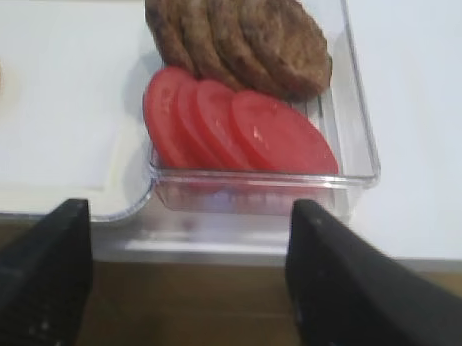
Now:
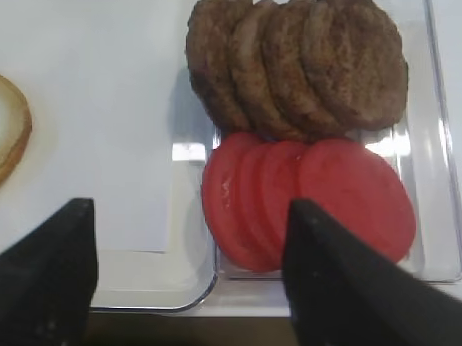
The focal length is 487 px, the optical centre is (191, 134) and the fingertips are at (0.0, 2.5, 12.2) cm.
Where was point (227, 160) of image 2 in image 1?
[170, 81]
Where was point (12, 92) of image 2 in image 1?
out of view
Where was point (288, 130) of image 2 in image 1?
[226, 74]
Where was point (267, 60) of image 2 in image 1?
[211, 14]
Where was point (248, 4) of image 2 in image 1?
out of view
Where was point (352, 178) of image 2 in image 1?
[283, 124]
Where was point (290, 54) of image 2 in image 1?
[231, 14]
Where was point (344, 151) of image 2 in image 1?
[277, 107]
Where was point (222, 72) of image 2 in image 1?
[173, 17]
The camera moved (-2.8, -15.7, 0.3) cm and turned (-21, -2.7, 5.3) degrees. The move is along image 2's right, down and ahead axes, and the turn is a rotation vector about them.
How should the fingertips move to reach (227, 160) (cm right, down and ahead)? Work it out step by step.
Match in image 1: (170, 81)
Lens distortion: small
Corrected for the turn = (170, 81) rotated by (21, 2.7, -5.3) degrees = (178, -115)
Parallax in y = -115 − 160 = -275 px
Pixels from centre = -115 − 134 = -249 px
Depth = (focal length × move down − pixels from centre × move ahead) ÷ parallax = (487 × (-15.7) − (-249) × 0.3) ÷ (-275) = (-7645.9 − (-74.7)) ÷ (-275) = -7571.2 ÷ (-275) = 27.5 cm
Right of the camera = (x − centre x) × depth ÷ focal length = (227 − 191) × 27.5 ÷ 487 = 2.0 cm
Down from the camera = (y − centre y) × depth ÷ focal length = (160 − 134) × 27.5 ÷ 487 = 1.5 cm
From the fingertips = (right, down, depth) − fingertips = (2.0, 1.5, 27.5) − (0.0, 2.5, 12.2) = (2.0, -1.0, 15.3) cm
Between the fingers? no
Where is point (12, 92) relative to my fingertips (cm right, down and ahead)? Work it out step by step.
Match in image 1: out of view, so can't triangulate
Depth by eye ≈ 34.6 cm
Right of the camera = (x − centre x) × depth ÷ focal length = (12 − 191) × 34.6 ÷ 487 = -12.7 cm
Down from the camera = (y − centre y) × depth ÷ focal length = (92 − 134) × 34.6 ÷ 487 = -3.0 cm
From the fingertips = (right, down, depth) − fingertips = (-12.7, -3.0, 34.6) − (0.0, 2.5, 12.2) = (-12.7, -5.5, 22.4) cm
Between the fingers? no
